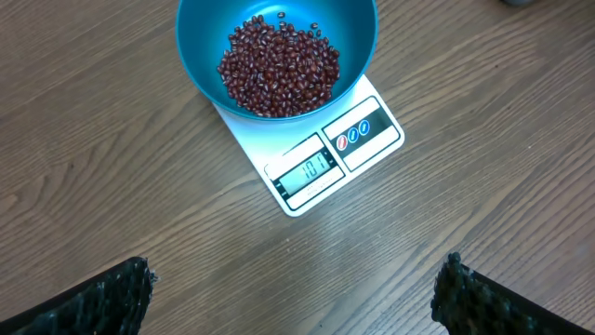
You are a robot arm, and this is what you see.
(1) depth of the bowl at (198,33)
Solution: 275 millimeters
(2) How far is the bowl at (198,33) to the table at (139,186)?
Solution: 176 millimeters
(3) What's the straight distance from the scale at (386,130) over to the spot at pixel (338,76)?
Solution: 76 millimeters
(4) How far is the spot at pixel (403,200) located from the beans at (278,64)?
Solution: 194 millimeters
